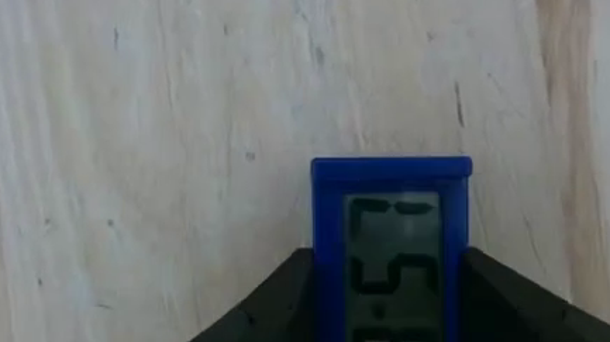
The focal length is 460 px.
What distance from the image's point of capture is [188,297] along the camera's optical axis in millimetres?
108

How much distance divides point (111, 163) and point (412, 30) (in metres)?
0.076

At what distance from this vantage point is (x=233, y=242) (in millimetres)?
107

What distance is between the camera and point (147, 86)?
0.109m

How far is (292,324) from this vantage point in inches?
2.74

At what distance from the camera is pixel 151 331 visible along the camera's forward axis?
4.28 inches

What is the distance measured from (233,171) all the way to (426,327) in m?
0.055

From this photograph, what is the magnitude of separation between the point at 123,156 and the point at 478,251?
8.3 centimetres

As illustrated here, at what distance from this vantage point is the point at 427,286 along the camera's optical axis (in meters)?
0.094

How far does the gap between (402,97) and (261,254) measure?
4.9 centimetres

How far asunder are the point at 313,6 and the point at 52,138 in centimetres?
6.8

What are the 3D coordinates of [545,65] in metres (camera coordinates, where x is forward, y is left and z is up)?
(0.102, -0.056, 0.024)

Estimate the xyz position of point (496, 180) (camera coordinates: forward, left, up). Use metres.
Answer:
(0.102, -0.044, -0.002)

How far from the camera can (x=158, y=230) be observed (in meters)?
0.109

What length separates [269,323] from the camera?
6.9 cm

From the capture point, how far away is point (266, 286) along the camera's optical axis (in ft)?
0.279

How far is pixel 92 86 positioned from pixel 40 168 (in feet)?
0.075

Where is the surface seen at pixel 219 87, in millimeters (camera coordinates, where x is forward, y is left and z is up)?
(108, 20, 19)
